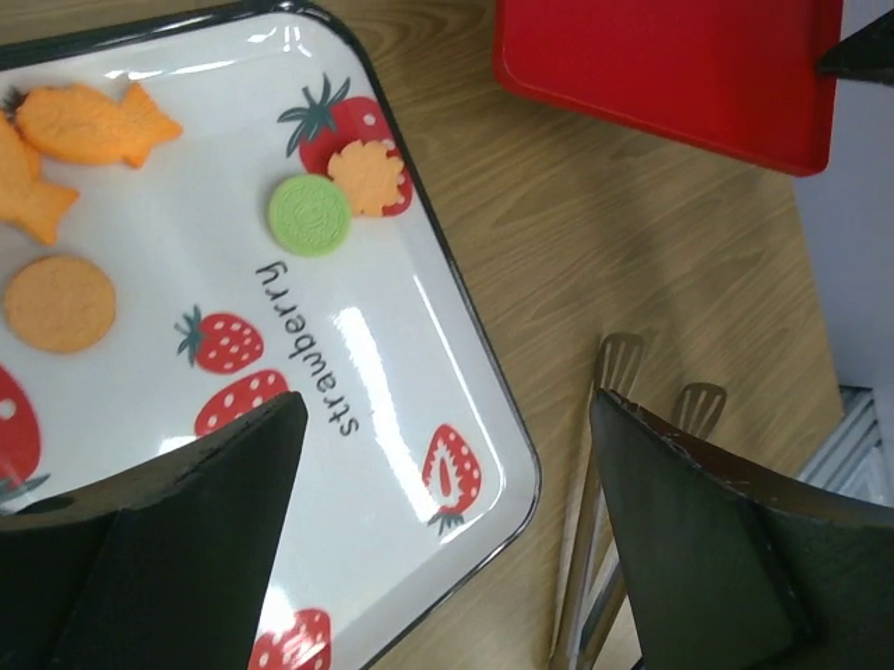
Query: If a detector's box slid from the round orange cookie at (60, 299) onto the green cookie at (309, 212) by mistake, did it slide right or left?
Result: right
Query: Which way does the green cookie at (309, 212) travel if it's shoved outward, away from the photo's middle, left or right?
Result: left
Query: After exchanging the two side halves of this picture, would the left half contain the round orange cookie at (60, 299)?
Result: no
